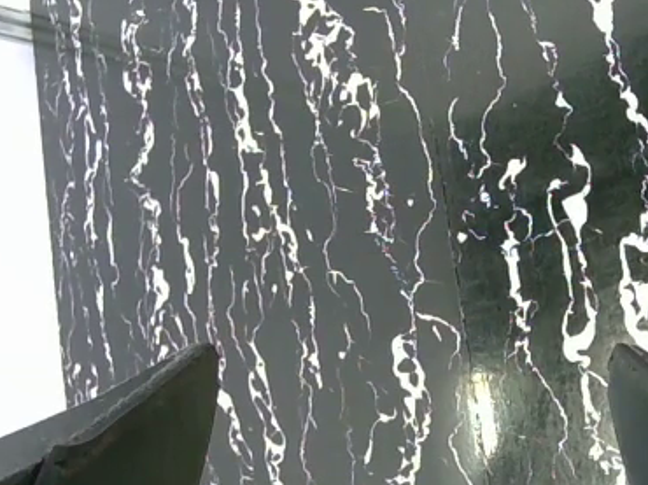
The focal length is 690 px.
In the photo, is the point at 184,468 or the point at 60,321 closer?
the point at 184,468

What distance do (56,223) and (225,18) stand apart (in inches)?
14.79

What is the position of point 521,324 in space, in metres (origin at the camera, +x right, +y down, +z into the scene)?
(0.116, 0.049, 0.393)

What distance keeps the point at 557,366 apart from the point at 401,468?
0.469 feet

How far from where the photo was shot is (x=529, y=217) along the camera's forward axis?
1.280 ft

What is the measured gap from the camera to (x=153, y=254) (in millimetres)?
699

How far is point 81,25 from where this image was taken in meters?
0.823

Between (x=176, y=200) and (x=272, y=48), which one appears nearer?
(x=272, y=48)

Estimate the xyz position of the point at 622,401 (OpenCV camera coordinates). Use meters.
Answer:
(0.062, 0.033, 0.134)

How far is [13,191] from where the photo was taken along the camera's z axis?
910mm

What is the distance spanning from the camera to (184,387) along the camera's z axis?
13.3 centimetres

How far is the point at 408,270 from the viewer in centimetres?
45.7

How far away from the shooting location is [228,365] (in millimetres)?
605

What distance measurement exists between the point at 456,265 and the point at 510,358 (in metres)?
0.069

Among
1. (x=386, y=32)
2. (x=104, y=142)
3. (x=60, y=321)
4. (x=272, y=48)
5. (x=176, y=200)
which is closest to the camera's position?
(x=386, y=32)

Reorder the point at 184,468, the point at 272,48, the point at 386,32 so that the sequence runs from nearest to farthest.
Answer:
the point at 184,468 → the point at 386,32 → the point at 272,48

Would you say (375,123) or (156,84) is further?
(156,84)

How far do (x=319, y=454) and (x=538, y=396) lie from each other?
20.0 centimetres

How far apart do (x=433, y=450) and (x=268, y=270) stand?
207mm

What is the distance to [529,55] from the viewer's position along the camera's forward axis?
393mm

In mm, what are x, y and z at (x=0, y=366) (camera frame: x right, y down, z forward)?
(-377, 148, 855)

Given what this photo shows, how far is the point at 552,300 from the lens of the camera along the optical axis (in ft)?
1.238

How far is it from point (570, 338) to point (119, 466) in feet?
1.027
